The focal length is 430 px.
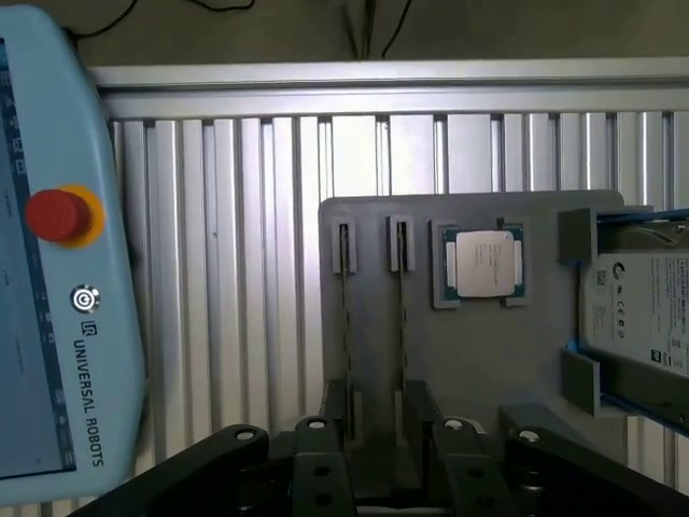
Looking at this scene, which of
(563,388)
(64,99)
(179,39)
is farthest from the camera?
(179,39)

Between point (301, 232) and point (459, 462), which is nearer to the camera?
point (459, 462)

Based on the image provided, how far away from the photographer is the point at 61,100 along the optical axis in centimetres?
24.4

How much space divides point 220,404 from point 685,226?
0.947 ft

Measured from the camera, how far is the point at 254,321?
0.292 meters

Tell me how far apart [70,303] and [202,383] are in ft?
0.321

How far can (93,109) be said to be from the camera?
248mm

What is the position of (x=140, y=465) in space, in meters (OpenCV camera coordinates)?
(-0.141, 0.141, 0.291)

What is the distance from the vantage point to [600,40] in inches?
44.27

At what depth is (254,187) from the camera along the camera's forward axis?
0.957 feet

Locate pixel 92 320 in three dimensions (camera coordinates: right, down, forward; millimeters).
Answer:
(-151, 34, 252)

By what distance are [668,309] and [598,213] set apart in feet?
0.224

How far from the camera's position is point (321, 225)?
286mm

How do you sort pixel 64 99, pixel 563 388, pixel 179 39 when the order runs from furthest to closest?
pixel 179 39 → pixel 563 388 → pixel 64 99

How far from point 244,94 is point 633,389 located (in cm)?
30.2

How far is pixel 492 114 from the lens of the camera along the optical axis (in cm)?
29.4

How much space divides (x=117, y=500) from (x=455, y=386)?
0.802 ft

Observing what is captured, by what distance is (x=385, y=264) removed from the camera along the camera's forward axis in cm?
28.4

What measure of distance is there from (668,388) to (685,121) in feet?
0.655

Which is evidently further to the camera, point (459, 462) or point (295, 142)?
point (295, 142)

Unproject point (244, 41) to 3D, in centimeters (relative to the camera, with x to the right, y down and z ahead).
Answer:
(-26.4, -59.4, 112.5)

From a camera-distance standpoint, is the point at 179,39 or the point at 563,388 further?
the point at 179,39

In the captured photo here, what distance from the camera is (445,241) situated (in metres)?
0.275
